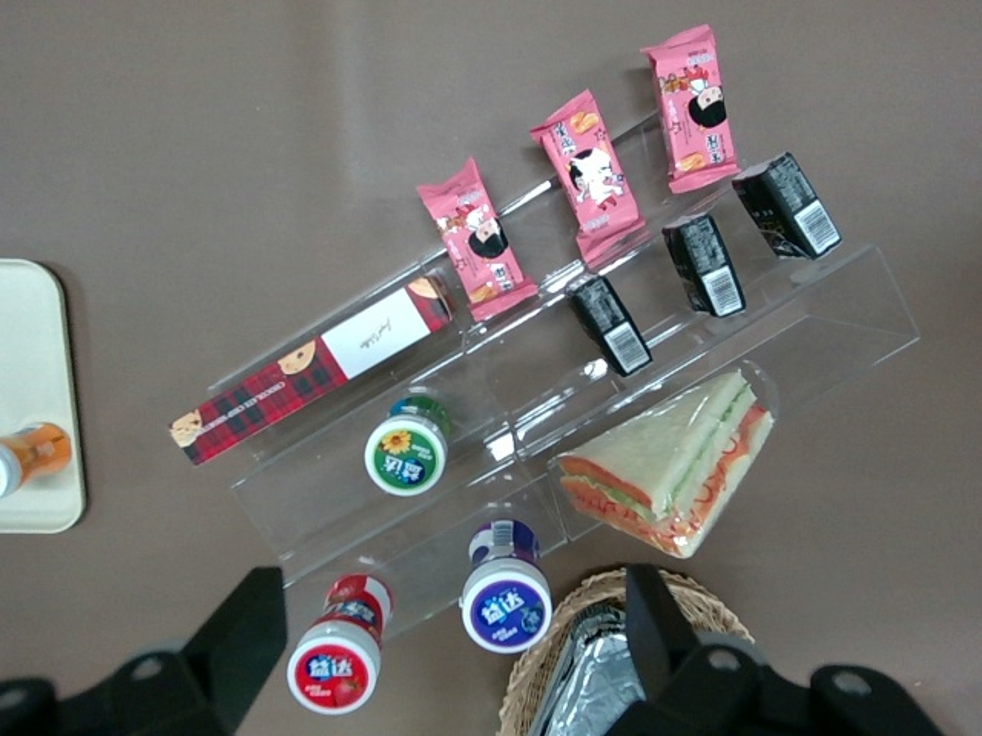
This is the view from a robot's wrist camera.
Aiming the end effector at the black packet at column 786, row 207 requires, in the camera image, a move up.
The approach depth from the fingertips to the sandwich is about 17.4 cm.
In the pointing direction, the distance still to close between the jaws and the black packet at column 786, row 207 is 26.6 cm.
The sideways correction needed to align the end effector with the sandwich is 10.0 cm to the right.
